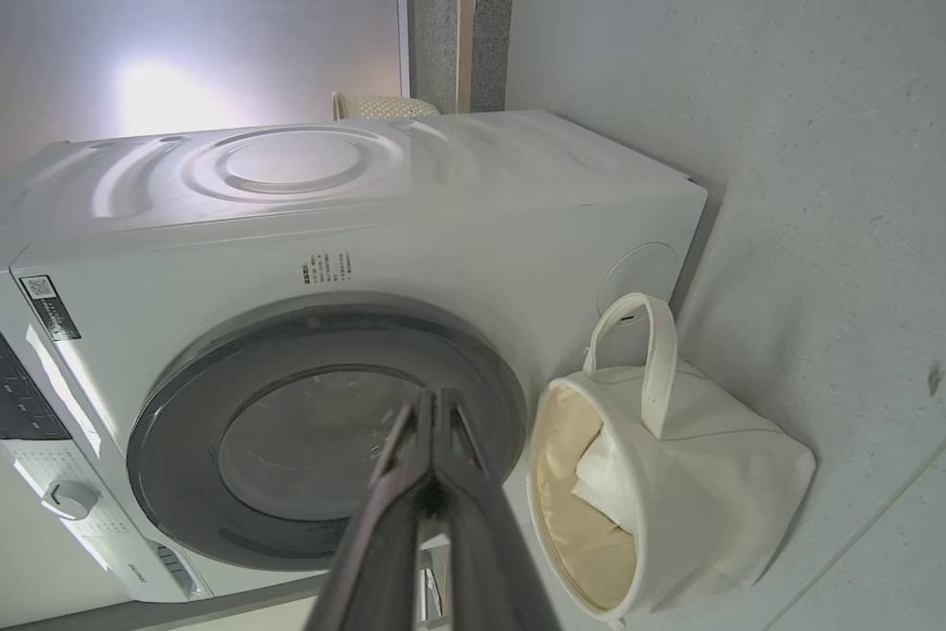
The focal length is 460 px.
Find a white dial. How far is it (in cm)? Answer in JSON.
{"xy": [68, 499], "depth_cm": 50.7}
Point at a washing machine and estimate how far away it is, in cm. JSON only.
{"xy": [198, 297], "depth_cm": 43.7}
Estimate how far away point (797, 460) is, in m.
0.45
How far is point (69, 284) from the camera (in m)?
0.39
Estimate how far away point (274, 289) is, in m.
0.45
